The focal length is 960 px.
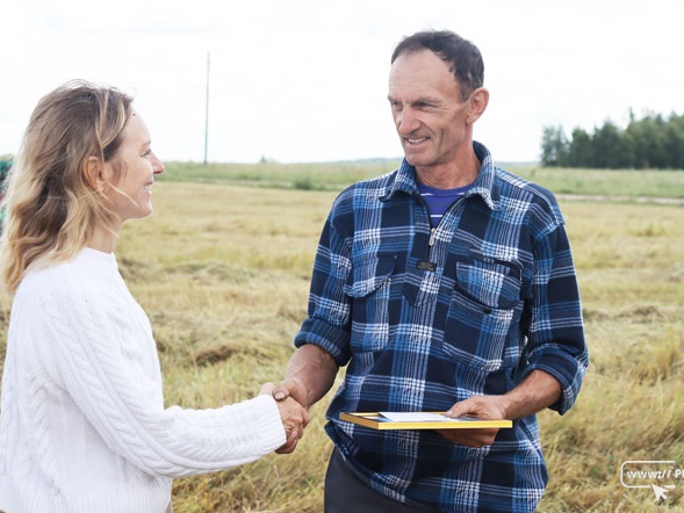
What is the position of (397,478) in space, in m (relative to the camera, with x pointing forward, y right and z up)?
(2.53, 0.15, -0.59)

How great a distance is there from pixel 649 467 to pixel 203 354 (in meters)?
3.21

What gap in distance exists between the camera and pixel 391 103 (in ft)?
8.99

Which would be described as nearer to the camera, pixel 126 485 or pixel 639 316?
pixel 126 485

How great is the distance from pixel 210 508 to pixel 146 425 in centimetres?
210

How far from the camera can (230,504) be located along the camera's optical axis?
409 cm

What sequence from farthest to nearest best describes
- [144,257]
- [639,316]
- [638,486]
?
[144,257], [639,316], [638,486]

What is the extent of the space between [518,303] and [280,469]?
6.75ft

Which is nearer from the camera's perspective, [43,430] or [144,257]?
[43,430]

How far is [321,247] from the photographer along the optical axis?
2.80 m

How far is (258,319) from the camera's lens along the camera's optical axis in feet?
26.2

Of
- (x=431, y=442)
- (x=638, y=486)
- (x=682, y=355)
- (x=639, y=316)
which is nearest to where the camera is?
(x=431, y=442)

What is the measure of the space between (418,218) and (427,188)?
13cm

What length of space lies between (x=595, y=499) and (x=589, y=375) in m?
1.81

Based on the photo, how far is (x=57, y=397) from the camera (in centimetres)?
201

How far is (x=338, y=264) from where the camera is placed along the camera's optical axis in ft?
8.92

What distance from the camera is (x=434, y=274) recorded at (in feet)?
8.42

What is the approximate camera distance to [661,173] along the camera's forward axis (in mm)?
42979

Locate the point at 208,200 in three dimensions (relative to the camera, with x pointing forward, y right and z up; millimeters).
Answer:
(24452, -3406, 1437)

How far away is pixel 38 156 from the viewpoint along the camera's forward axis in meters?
2.08

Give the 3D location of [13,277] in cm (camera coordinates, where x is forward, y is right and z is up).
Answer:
(210, -72, -5)

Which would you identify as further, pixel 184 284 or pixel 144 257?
pixel 144 257

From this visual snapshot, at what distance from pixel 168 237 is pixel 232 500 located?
1074 centimetres
